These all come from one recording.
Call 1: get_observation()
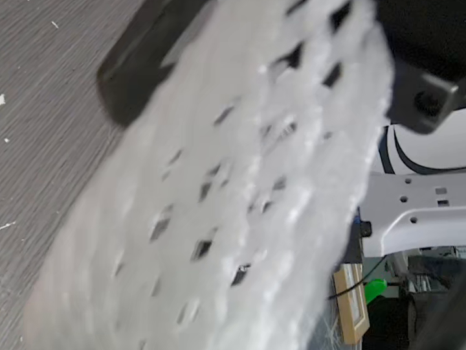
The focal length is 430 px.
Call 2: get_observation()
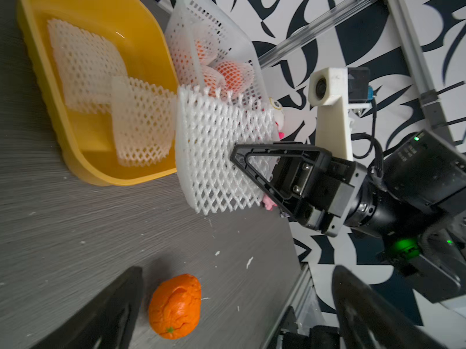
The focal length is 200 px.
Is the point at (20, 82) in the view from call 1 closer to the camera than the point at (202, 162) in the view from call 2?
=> no
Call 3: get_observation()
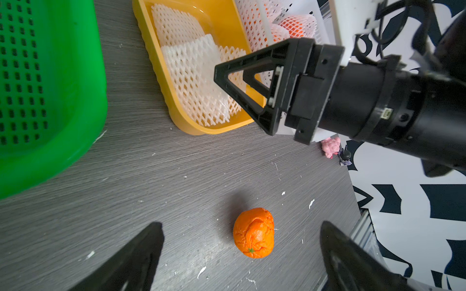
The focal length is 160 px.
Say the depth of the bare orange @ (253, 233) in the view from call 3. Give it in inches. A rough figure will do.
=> 9 inches
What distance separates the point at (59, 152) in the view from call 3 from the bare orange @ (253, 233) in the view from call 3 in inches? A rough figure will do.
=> 9 inches
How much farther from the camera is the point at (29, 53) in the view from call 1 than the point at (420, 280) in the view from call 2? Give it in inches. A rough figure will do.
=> 3 inches
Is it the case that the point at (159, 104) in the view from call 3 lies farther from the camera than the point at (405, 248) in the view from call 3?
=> no
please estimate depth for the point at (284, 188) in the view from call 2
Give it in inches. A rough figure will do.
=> 7 inches
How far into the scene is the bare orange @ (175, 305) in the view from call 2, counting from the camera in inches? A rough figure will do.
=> 9 inches
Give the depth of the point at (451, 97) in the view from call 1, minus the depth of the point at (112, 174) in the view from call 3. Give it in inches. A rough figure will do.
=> -3 inches
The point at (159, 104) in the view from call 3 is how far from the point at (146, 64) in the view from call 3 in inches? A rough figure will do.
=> 2 inches
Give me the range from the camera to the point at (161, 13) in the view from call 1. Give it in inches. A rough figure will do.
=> 4 inches
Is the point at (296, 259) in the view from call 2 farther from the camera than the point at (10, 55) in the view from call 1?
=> yes
